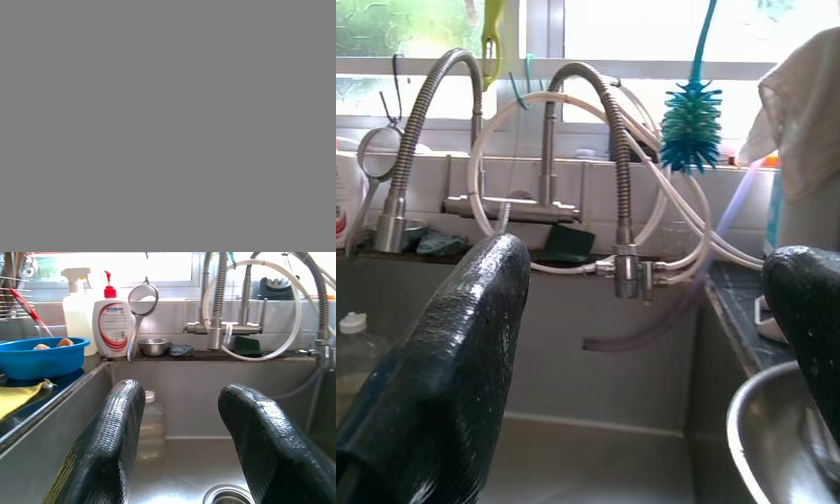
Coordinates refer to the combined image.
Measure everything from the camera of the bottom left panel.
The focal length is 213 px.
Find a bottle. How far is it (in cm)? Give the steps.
Position in the image: (149, 426)
Opposite edges: (149, 459), (157, 402)
Apparent span = sqrt((157 - 149)^2 + (459 - 402)^2) = 58 px
Real span ≈ 13.7 cm
Distance from the camera = focal length * real span / apparent span = 213 * 13.7 / 58 = 50.3 cm
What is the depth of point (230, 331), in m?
0.45
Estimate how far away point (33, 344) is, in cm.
42.4
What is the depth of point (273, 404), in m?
0.07
